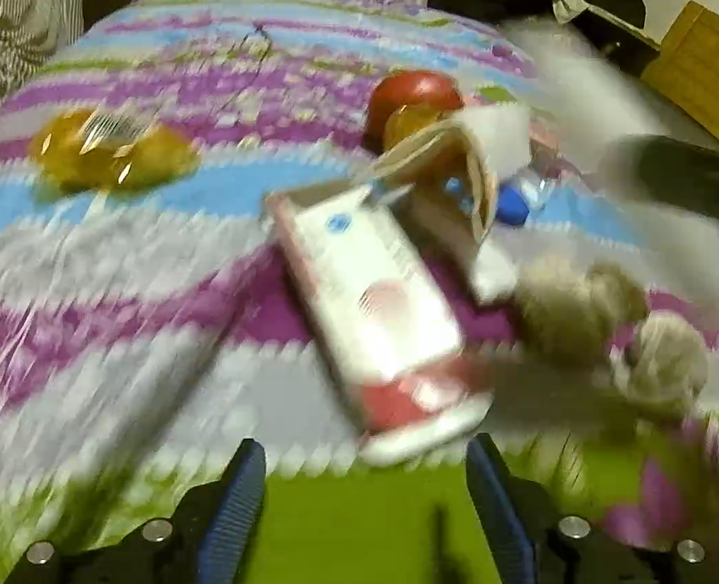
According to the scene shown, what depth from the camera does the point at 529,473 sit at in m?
0.137

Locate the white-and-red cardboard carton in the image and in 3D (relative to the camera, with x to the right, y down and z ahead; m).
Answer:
(383, 310), at (0.009, 0.007, 0.160)

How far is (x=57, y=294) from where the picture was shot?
5.96 inches

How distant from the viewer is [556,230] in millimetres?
278

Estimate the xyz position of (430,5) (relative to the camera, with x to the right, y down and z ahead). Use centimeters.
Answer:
(25.8, -111.7, 133.9)

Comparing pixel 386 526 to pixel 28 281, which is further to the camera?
pixel 28 281

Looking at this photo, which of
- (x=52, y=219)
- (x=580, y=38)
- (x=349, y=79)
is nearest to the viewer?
(x=52, y=219)

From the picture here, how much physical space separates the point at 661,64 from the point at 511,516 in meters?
2.018

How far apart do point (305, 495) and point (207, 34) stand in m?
0.570

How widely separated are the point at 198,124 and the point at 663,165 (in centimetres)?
29.0

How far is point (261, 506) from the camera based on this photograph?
0.115 meters

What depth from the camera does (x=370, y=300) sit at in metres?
0.162

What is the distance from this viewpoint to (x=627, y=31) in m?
1.195

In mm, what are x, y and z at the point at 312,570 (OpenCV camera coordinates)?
(-14, 82, 105)

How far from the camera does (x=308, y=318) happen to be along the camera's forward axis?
0.169m

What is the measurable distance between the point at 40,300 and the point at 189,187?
4.14 inches

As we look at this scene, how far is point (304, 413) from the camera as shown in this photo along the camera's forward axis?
141mm

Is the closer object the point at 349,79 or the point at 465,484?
the point at 465,484
